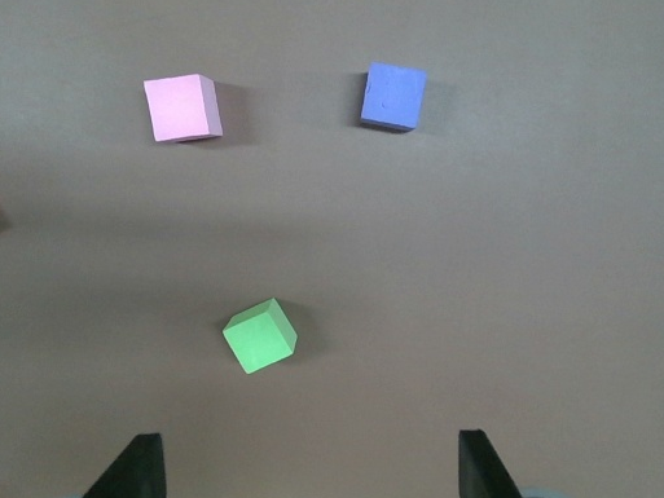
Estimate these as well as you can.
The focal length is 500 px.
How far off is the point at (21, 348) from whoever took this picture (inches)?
25.8 inches.
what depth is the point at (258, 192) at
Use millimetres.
604 millimetres.
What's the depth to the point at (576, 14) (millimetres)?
552 millimetres.
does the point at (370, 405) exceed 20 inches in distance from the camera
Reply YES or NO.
YES.
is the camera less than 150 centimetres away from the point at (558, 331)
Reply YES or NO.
YES.
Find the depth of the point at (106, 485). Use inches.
4.6 inches.
